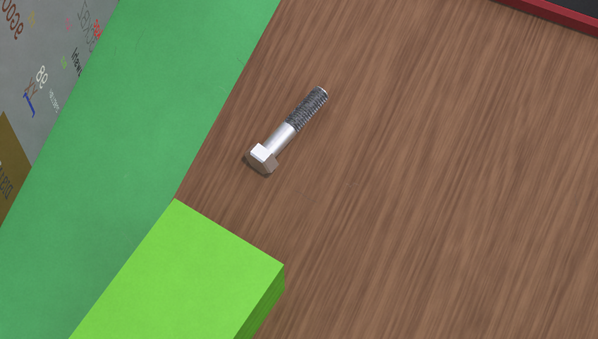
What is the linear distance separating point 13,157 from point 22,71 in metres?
0.03

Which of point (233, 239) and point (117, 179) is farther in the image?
point (117, 179)

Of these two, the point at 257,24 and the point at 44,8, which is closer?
the point at 44,8

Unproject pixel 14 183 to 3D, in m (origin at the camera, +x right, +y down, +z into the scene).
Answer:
(-0.087, 0.004, 0.336)

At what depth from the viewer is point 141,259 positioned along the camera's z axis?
0.31 metres

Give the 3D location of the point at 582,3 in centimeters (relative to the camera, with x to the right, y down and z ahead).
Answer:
(9.3, -5.4, 36.2)

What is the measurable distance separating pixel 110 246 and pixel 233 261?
4.6 centimetres

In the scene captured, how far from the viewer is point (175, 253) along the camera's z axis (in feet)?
1.02

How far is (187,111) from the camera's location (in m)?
0.35

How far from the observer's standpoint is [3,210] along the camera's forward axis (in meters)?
0.34

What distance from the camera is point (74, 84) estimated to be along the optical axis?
1.171ft

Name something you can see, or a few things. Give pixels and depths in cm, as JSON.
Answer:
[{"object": "bolt", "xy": [285, 133], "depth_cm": 34.2}]

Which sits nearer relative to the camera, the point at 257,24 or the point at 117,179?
the point at 117,179

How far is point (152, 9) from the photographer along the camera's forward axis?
37.1 centimetres

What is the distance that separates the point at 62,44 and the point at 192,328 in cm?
9.9

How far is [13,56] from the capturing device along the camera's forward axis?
30.7cm

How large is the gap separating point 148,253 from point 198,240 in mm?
14

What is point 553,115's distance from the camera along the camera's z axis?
35.4 centimetres
